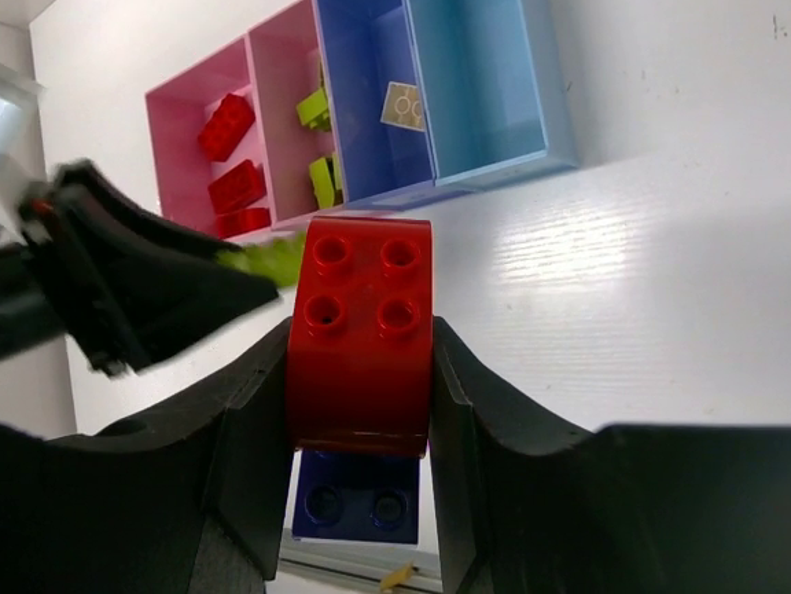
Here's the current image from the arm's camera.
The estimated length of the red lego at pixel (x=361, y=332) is 5.6cm.
